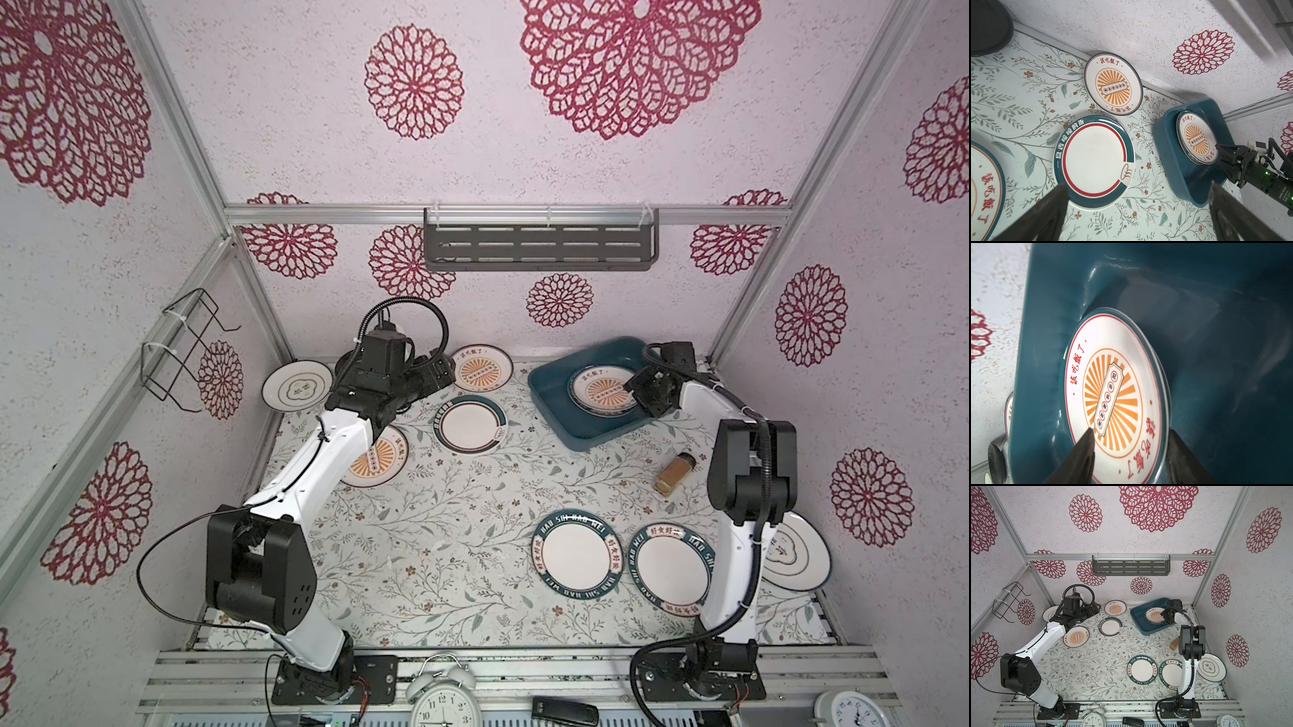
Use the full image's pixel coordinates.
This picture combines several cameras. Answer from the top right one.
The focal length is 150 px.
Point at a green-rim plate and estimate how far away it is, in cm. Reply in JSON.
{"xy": [1094, 161], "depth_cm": 33.1}
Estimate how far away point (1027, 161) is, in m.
0.266
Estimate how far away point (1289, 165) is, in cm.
35.0
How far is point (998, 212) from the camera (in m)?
0.217
